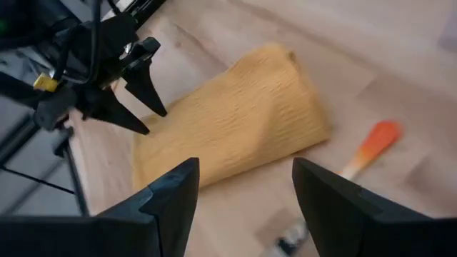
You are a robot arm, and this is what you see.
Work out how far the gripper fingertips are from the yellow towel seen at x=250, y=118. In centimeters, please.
approx. 16.6 centimeters

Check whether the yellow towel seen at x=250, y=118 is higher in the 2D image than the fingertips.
yes

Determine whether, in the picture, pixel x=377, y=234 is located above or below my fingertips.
below

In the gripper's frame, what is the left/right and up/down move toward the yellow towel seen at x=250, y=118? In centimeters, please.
right: 1.4 centimeters, down: 2.8 centimeters

